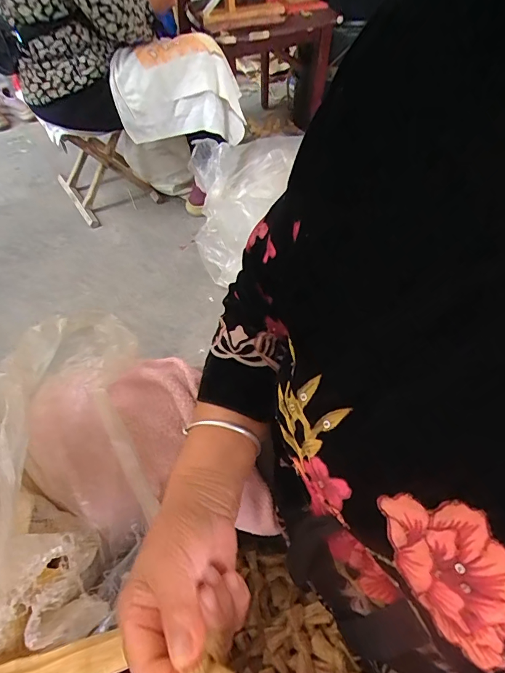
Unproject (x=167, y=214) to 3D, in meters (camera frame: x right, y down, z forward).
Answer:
(-0.275, -0.395, 1.348)

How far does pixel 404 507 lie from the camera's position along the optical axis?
0.710ft

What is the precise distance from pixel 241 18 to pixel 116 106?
1.598 ft

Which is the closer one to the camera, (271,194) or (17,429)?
(17,429)

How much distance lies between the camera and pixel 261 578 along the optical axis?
563 millimetres

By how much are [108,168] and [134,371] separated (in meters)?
1.105

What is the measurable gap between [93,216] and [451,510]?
137.4 centimetres

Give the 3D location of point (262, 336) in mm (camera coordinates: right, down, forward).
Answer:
(9, 0, 374)

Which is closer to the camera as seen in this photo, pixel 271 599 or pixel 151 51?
pixel 271 599

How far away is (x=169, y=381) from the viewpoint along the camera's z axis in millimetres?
427

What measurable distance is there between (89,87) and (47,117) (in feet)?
0.555

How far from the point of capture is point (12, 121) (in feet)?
5.713

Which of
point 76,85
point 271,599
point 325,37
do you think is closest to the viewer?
point 271,599

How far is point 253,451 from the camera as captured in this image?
1.133 feet

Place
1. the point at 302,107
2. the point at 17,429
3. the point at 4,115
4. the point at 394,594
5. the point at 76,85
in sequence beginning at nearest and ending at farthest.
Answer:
1. the point at 394,594
2. the point at 17,429
3. the point at 76,85
4. the point at 302,107
5. the point at 4,115

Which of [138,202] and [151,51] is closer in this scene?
[151,51]

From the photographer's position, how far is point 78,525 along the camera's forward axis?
417mm

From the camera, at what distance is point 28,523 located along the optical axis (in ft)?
1.275

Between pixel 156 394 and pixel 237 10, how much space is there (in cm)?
125.4

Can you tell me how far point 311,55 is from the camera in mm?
1351

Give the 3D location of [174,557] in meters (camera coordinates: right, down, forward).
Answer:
(-0.048, 0.136, 0.257)

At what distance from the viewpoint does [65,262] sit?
1235mm

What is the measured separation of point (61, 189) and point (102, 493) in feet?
4.476
